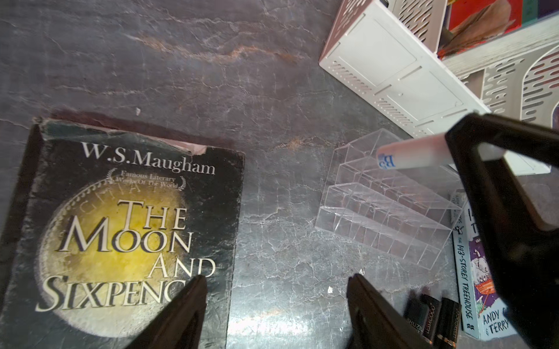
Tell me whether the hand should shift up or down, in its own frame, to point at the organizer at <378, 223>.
Down
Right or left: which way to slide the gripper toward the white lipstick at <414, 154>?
Right
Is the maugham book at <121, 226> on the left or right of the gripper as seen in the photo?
Left
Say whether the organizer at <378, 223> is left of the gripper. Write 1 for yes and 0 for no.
0
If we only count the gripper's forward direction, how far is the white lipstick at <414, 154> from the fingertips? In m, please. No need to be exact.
0.06 m
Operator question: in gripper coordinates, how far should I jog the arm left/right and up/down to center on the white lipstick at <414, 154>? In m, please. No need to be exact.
Right: 0.09 m, up: 0.04 m
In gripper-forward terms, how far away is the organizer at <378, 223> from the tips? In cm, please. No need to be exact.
14 cm
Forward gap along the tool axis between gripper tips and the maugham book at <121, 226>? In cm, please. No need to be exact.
5 cm
